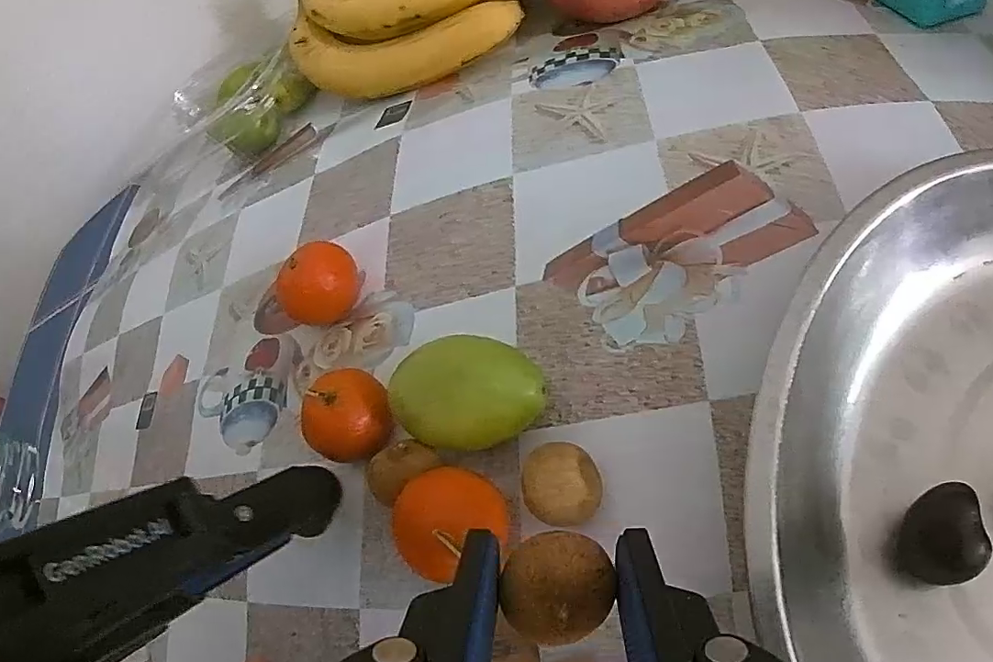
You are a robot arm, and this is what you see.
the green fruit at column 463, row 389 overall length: 5.2 cm
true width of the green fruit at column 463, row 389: 3.7 cm
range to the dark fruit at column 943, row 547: 12.0 cm
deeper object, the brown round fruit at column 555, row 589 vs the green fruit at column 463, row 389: The green fruit
